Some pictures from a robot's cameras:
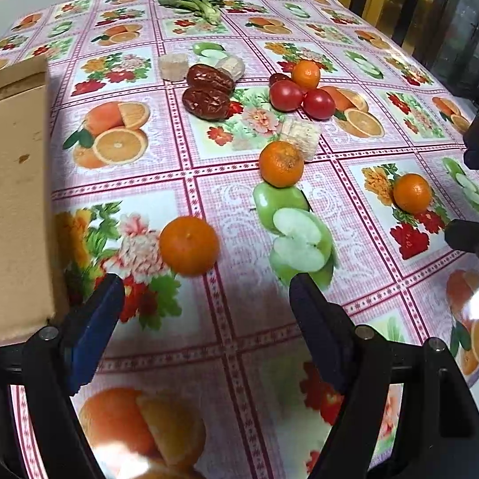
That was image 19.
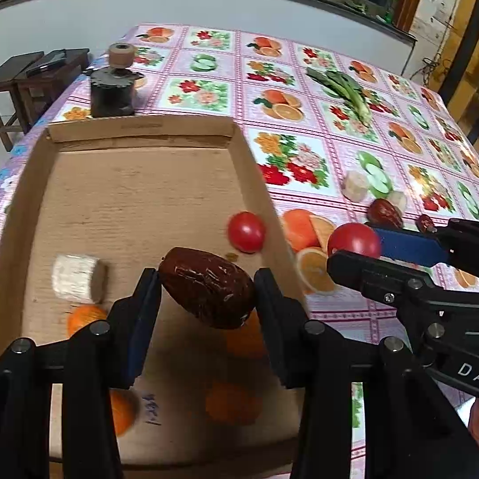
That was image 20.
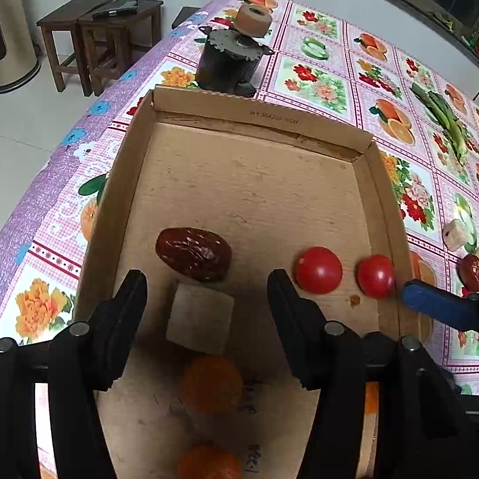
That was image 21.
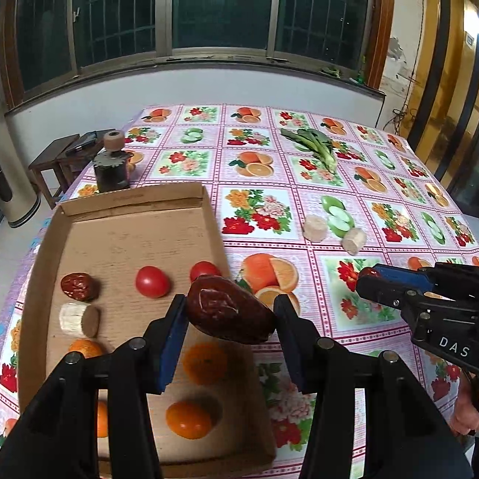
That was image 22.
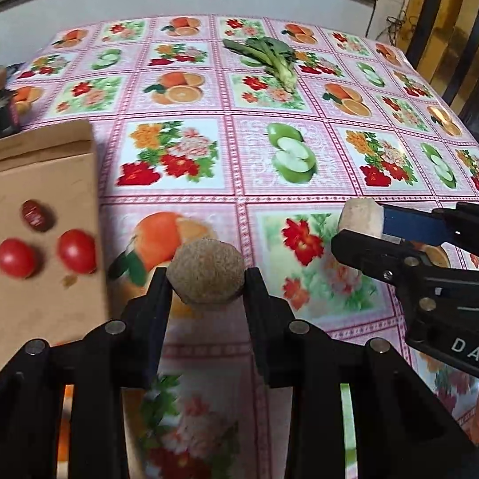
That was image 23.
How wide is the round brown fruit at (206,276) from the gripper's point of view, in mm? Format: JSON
{"estimate_mm": 31}
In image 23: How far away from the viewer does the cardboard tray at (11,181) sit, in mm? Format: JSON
{"estimate_mm": 226}
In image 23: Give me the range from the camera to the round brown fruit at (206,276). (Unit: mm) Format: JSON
{"estimate_mm": 104}
